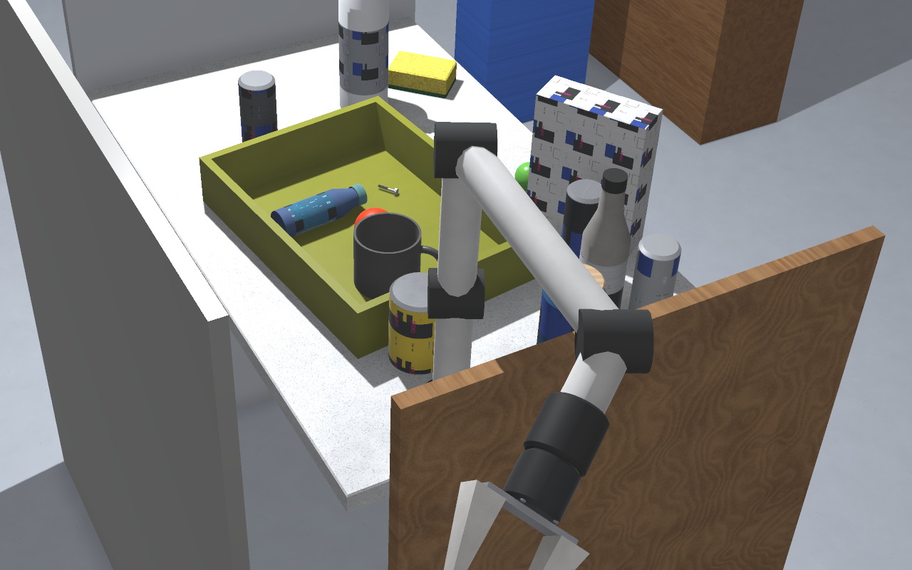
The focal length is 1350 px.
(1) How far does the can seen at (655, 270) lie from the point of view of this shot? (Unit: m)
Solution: 1.67 m
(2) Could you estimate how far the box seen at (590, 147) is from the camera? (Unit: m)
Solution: 1.79 m
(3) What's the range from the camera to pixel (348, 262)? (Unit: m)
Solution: 1.83 m
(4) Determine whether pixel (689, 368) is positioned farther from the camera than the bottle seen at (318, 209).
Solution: no
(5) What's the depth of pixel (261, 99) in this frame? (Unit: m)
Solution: 1.93 m
